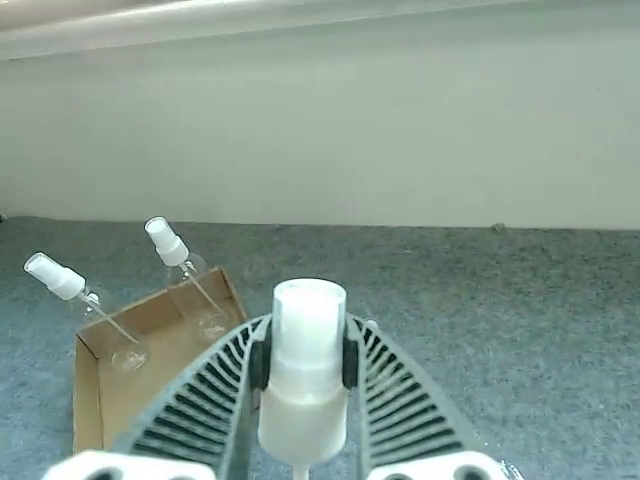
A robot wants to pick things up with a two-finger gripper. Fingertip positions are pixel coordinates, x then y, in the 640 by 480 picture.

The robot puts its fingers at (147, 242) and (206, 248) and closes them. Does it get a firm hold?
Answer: Yes

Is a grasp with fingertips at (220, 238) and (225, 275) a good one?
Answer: No

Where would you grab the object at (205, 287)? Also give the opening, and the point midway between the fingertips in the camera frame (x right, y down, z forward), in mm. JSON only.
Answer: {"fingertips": [[147, 262], [196, 240]], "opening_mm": 43, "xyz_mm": [-137, 9, 390]}

